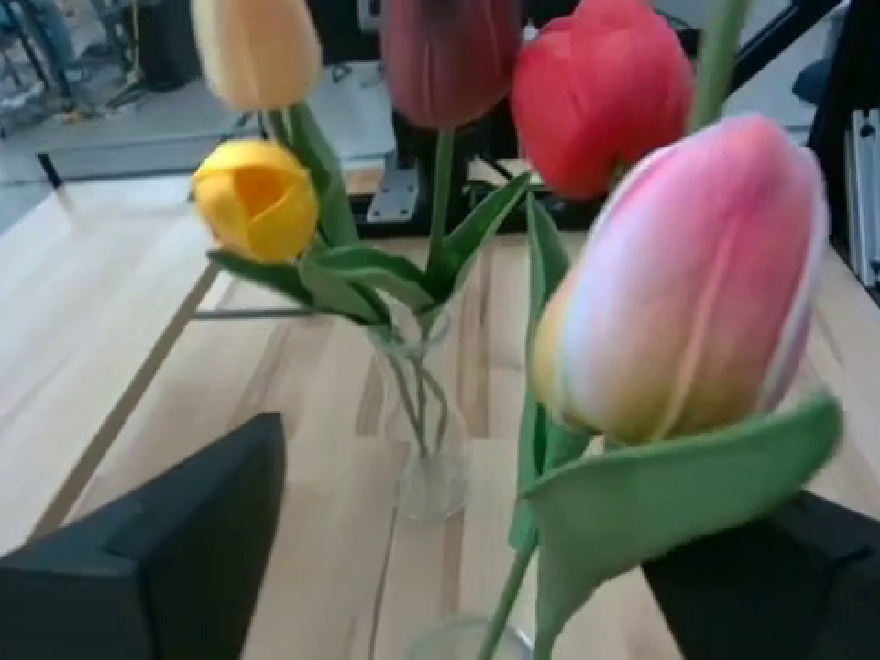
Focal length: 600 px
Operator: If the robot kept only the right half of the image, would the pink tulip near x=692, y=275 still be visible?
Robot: Yes
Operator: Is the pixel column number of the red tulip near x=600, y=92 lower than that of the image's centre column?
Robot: No
